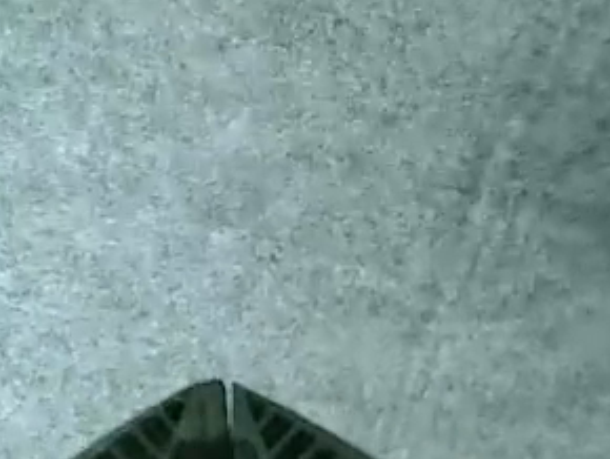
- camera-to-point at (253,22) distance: 26.4 centimeters
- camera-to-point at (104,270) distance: 27.0 centimeters
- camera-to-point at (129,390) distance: 27.0 centimeters
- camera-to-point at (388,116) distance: 26.0 centimeters
